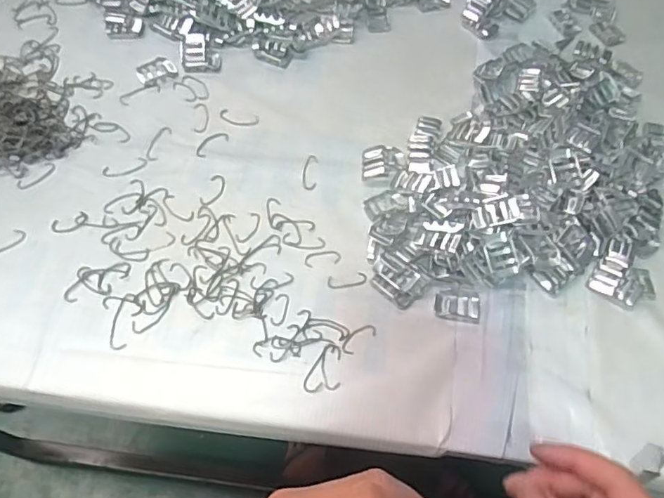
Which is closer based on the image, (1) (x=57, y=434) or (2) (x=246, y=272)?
(2) (x=246, y=272)

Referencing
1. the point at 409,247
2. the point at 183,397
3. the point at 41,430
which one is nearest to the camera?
the point at 183,397

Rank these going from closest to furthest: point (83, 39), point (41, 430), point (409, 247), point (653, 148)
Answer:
point (409, 247) < point (653, 148) < point (83, 39) < point (41, 430)

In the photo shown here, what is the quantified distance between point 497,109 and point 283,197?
0.762ft

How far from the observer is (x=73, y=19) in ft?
2.05

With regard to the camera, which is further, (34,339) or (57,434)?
(57,434)

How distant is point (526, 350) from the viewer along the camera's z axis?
0.45 m

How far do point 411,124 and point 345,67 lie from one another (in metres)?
0.10

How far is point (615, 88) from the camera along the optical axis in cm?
57.9

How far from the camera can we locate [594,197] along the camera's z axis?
50.1 cm

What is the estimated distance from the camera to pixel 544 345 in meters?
0.46

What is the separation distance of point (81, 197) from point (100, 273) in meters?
0.08

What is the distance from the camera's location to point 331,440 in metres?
0.43

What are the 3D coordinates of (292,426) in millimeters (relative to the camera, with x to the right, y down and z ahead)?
(-30, 135, 425)

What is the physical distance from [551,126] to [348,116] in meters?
0.19

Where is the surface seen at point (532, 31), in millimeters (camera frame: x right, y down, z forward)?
(224, -242, 629)

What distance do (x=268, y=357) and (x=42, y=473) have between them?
984 millimetres

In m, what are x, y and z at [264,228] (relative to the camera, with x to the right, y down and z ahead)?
(-0.061, -0.018, 0.504)

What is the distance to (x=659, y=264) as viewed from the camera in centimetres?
49.1

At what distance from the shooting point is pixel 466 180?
1.692ft

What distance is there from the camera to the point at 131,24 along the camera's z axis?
2.012 feet

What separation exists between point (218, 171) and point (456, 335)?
0.26 metres

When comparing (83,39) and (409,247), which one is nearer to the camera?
(409,247)
